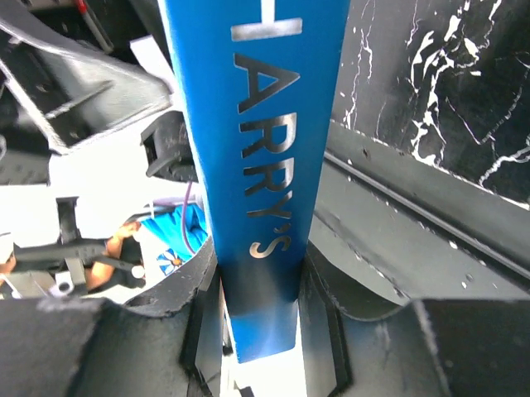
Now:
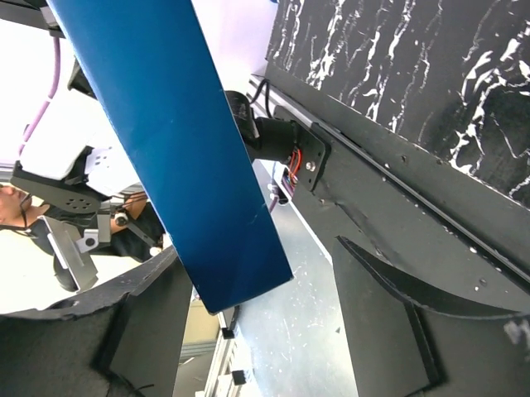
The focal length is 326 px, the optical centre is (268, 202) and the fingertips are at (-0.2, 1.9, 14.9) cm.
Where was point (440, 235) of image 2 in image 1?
[417, 232]
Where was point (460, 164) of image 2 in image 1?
[423, 155]
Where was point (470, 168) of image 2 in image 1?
[435, 158]
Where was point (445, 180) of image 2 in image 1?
[411, 172]
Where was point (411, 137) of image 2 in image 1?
[369, 131]
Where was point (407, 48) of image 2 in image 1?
[347, 37]
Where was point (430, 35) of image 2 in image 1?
[367, 20]
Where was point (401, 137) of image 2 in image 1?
[358, 132]
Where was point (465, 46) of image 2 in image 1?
[406, 29]
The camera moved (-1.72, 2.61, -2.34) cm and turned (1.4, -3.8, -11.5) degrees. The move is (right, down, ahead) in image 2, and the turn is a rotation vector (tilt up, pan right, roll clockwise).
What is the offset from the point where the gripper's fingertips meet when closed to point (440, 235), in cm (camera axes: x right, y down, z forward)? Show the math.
Same point in image 1: (417, 232)
Lens distortion: small
Corrected for the turn = (417, 232) rotated by (-1.4, 3.8, 11.5) degrees = (434, 274)
Shift in y = 274 - 235 = 39 px
Pixels from centre = 274 - 202 = 72 px
Depth = (focal length * move down - pixels from centre * move ahead) / shift = (326 * 2.61 - 72 * (-2.34)) / 39 = (850.86 - (-168.48)) / 39 = 1019.34 / 39 = 26.1 cm
Right of the camera ~ 13.9 cm
Down from the camera ~ 2.7 cm
From the fingertips = (right, down, depth) - fingertips = (13.9, 2.7, 26.1) - (-0.2, 1.9, 14.9) = (14.1, 0.8, 11.2) cm
Is that point where the fingertips would close? no
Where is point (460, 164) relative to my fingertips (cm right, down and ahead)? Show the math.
Same point in image 1: (423, 155)
Lens distortion: small
Corrected for the turn = (423, 155) rotated by (-1.4, 3.8, 11.5) degrees = (456, 197)
Shift in y = 197 - 164 = 33 px
Pixels from centre = 197 - 202 = -5 px
Depth = (focal length * move down - pixels from centre * move ahead) / shift = (326 * 2.61 - (-5) * (-2.34)) / 33 = (850.86 - 11.7) / 33 = 839.16 / 33 = 25.4 cm
Right of the camera = (x - centre x) * depth / focal length = (460 - 268) * 25.4 / 326 = 15.0 cm
Down from the camera = (y - centre y) * depth / focal length = (164 - 202) * 25.4 / 326 = -3.0 cm
From the fingertips = (right, down, depth) - fingertips = (15.0, -3.0, 25.4) - (-0.2, 1.9, 14.9) = (15.2, -4.9, 10.5) cm
Is that point where the fingertips would close? no
